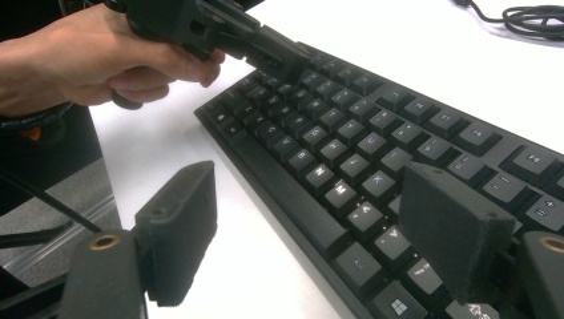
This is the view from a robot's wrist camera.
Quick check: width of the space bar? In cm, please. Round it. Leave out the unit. 2
